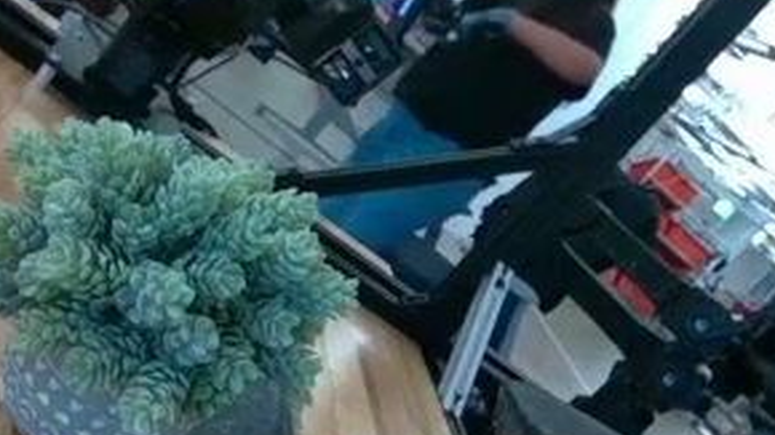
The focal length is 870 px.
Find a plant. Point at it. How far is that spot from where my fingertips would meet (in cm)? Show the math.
Where the fingertips would meet: at (403, 428), depth ≈ 11.0 cm
Plant: at (153, 270), depth ≈ 29.8 cm
Ahead = object depth - fingertip depth = 29.8 - 11.0 = 18.8 cm
Right of the fingertips ≈ -6.8 cm
Down from the fingertips ≈ -2.1 cm
Straight-line distance = sqrt(ahead^2 + right^2 + down^2) = sqrt(18.8^2 + (-6.8)^2 + (-2.1)^2) = 20.1 cm
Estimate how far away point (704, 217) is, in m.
4.937
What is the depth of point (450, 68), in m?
2.054
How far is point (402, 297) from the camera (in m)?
0.851
